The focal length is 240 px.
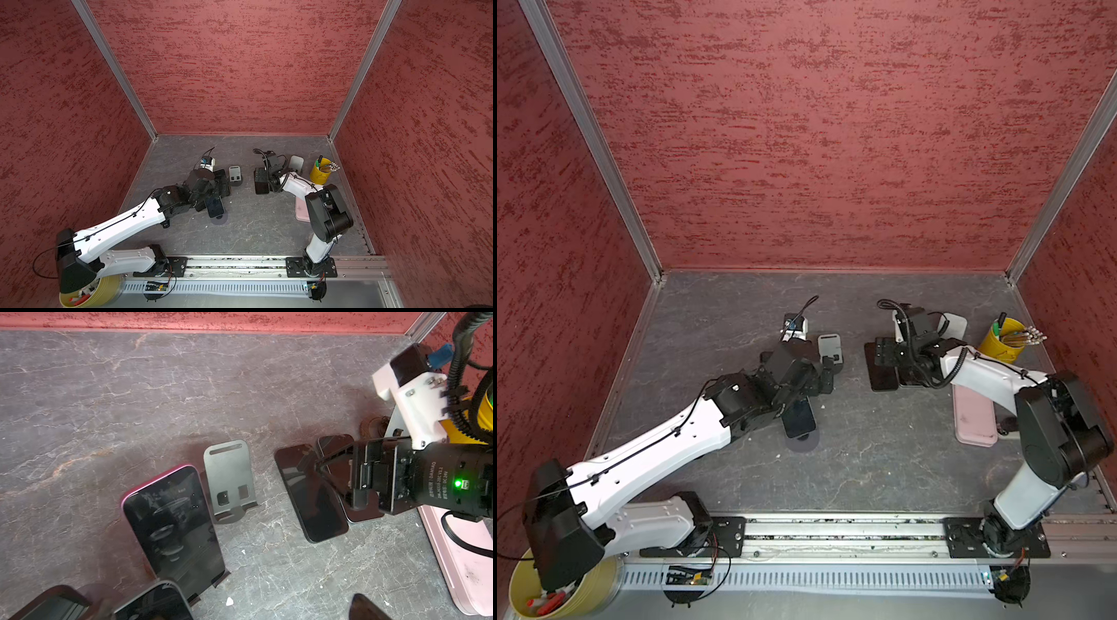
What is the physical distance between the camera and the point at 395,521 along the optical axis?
15.67 inches

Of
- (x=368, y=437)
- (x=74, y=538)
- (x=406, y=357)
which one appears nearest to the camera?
(x=406, y=357)

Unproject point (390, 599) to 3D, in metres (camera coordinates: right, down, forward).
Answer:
(0.197, 0.173, 0.337)

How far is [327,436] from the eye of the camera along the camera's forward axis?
1.465 feet

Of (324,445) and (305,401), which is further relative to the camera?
(305,401)

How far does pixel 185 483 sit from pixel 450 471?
227 millimetres

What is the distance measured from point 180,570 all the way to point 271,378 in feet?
1.242

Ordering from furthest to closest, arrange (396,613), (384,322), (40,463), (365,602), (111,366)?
(384,322) → (111,366) → (396,613) → (40,463) → (365,602)

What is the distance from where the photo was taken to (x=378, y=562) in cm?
35.8

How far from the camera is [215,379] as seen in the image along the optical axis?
44.9 centimetres

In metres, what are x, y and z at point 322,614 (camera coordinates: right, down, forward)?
(0.095, 0.179, 0.307)

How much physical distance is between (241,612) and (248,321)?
53.6cm

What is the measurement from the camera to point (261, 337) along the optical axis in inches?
21.04

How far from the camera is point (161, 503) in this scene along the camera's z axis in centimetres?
20.2

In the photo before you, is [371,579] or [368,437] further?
[368,437]

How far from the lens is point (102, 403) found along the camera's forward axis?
1.220 ft

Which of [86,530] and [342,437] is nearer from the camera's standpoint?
[86,530]

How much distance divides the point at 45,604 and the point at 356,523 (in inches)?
14.89

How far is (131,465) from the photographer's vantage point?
33.8 centimetres

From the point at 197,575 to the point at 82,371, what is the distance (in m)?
0.371

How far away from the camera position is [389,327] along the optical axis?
2.203 feet

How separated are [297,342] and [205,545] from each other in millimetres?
481

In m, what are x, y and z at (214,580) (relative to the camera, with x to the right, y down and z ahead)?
(-0.038, 0.126, 0.274)
